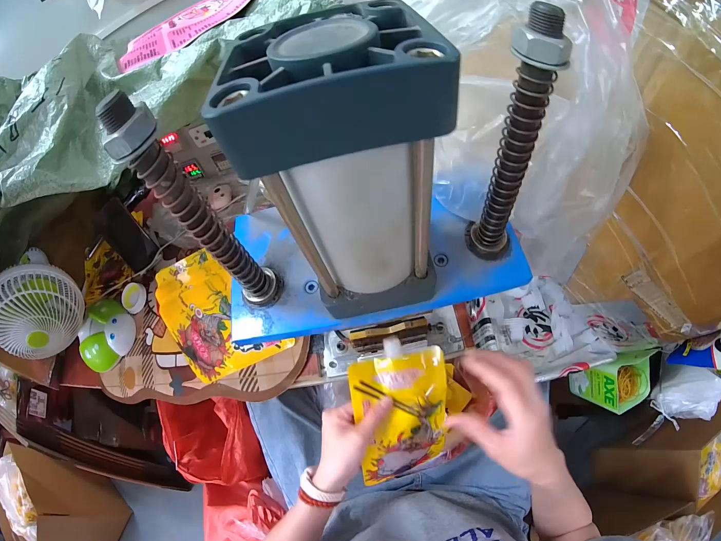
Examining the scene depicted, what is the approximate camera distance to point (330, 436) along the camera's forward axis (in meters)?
0.325

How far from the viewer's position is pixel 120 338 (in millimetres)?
482

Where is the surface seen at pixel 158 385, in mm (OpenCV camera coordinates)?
(-368, 213, 460)

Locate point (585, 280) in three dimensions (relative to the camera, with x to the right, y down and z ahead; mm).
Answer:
(258, 14, 295)

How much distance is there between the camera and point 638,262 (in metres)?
0.209

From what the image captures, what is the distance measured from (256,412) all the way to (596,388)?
0.583 metres

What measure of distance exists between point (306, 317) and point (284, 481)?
40.9 cm

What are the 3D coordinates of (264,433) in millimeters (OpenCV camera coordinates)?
(-168, 282, 475)

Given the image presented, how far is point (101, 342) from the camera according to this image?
18.46 inches

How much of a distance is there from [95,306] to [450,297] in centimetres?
69.1

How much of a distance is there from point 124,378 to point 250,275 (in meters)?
0.525

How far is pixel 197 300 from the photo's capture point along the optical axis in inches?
17.61

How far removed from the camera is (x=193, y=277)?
1.501ft

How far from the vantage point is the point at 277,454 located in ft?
1.490

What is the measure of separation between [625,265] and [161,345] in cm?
69.6

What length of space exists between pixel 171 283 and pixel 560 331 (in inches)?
23.74

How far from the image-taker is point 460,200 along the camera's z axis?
0.222 m

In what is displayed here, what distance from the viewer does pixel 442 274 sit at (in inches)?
8.91
